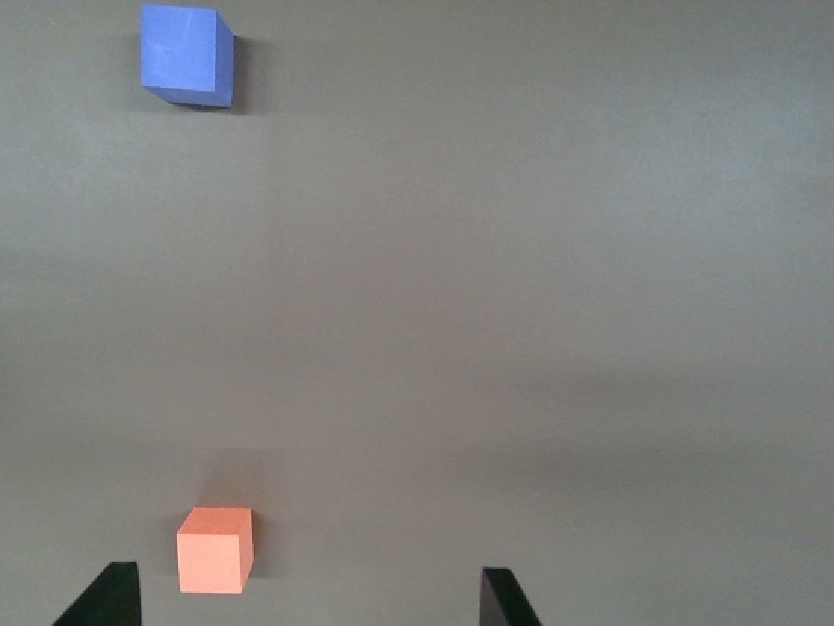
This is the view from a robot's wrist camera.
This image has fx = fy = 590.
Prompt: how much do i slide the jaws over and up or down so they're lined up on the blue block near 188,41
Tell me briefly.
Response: 117 mm to the left and 278 mm up, roughly.

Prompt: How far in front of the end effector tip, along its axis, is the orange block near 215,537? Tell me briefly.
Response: 377 mm.

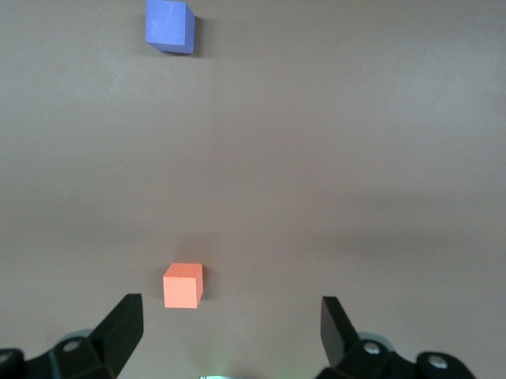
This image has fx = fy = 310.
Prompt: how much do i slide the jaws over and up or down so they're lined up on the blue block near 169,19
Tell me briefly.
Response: 114 mm to the left and 281 mm up, roughly.

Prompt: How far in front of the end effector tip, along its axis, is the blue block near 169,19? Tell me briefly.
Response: 325 mm.

